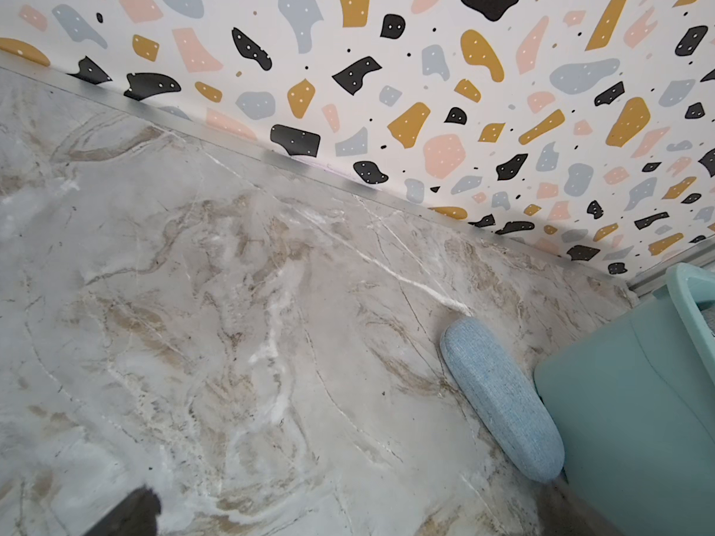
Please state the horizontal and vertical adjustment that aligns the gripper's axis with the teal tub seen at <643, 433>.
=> Right by 0.248 meters / down by 0.166 meters
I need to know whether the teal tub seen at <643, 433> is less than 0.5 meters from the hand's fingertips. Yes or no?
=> Yes
